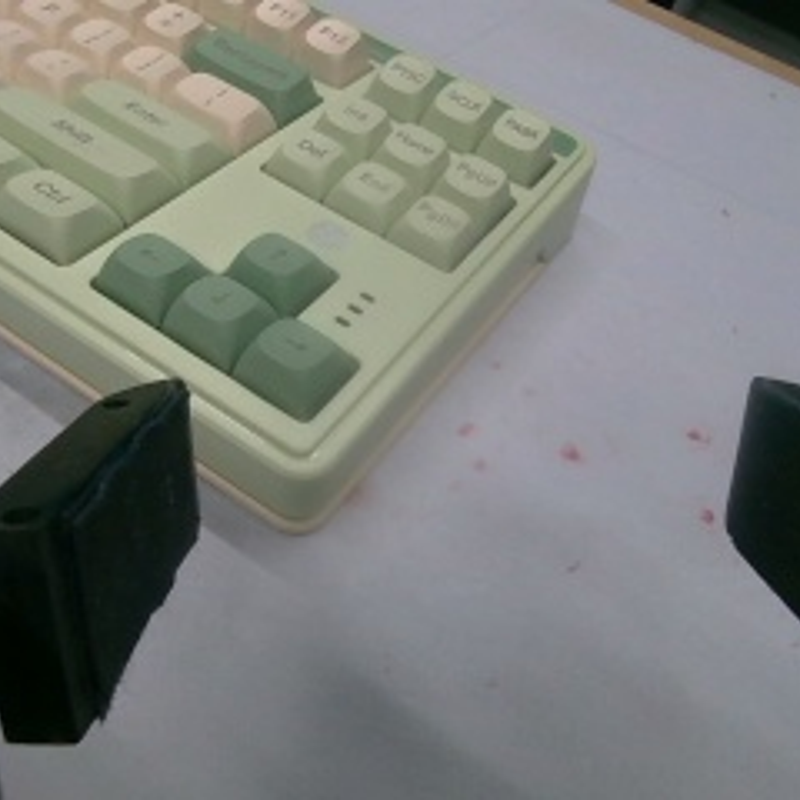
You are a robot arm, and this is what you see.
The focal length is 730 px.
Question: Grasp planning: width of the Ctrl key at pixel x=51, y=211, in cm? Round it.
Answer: 2 centimeters

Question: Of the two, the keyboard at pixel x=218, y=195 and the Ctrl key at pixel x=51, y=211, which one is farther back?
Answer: The keyboard

